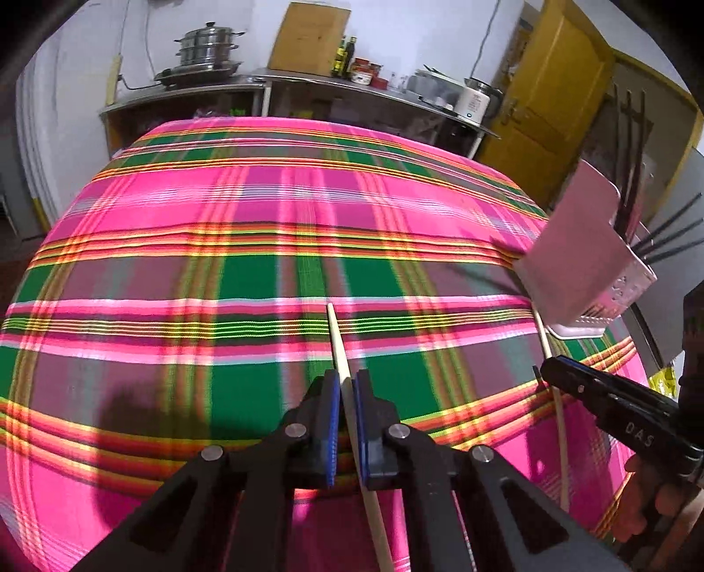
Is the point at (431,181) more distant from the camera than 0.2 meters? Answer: Yes
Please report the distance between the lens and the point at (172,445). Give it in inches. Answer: Looks like 4 inches.
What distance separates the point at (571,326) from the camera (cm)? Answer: Its depth is about 19 centimeters.
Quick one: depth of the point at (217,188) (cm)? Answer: Maybe 20 centimeters.
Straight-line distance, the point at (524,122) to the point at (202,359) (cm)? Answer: Around 175 centimeters.
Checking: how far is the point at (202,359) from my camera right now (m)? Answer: It's about 0.12 meters away.
